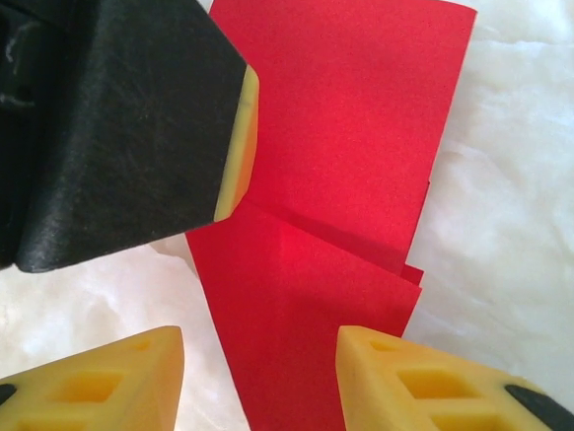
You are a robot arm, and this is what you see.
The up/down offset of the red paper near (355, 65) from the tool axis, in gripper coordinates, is 5.3 centimetres up.
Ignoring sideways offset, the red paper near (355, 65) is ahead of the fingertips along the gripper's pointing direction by 9.5 centimetres.
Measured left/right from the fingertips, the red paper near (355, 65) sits 3.9 centimetres to the right.
